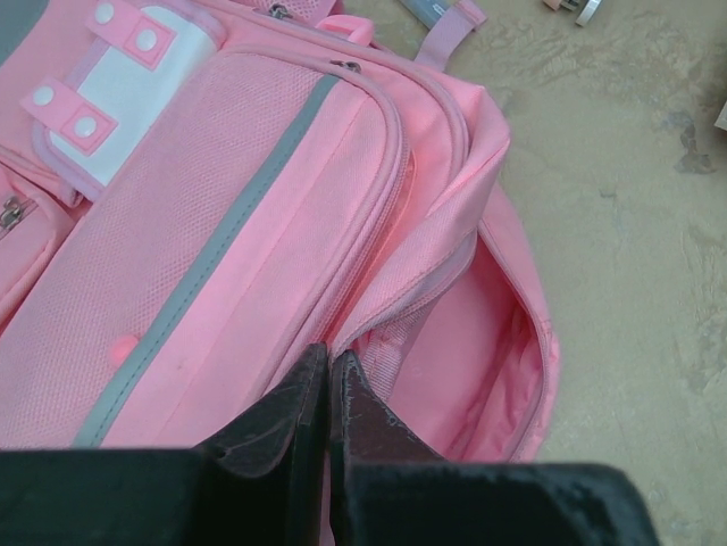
**Question:** Checking: how far is the bag at pixel (211, 228) from my camera right now?
[A] 47 centimeters [B] 72 centimeters [C] 21 centimeters [D] 31 centimeters
**Answer:** C

**Question:** Which has the larger distance to the camera, the spot at pixel (469, 323) or the spot at pixel (64, 382)?
[A] the spot at pixel (469, 323) [B] the spot at pixel (64, 382)
**Answer:** A

**Question:** Need depth of the spot at pixel (618, 79) from the camera.
[A] 16 centimeters [B] 40 centimeters [C] 25 centimeters [D] 63 centimeters
**Answer:** B

**Question:** Along the viewing direction, how far away is the spot at pixel (645, 221)?
[A] 23 centimeters [B] 38 centimeters
**Answer:** B

**Question:** Report the point-to-point distance between the spot at pixel (28, 322) and the bag at pixel (211, 228).
[A] 44 centimeters [B] 21 centimeters [C] 10 centimeters [D] 93 centimeters
**Answer:** C

**Question:** I want to know how far the spot at pixel (469, 323) is from the spot at pixel (645, 221).
[A] 17 centimeters [B] 140 centimeters [C] 69 centimeters [D] 34 centimeters
**Answer:** A

**Question:** The spot at pixel (28, 322) is how far from the camera?
[A] 22 centimeters [B] 69 centimeters [C] 39 centimeters [D] 12 centimeters
**Answer:** A

**Question:** How far away does the spot at pixel (392, 361) sit from the point where this was shot?
[A] 4 centimeters [B] 16 centimeters [C] 8 centimeters [D] 34 centimeters
**Answer:** B

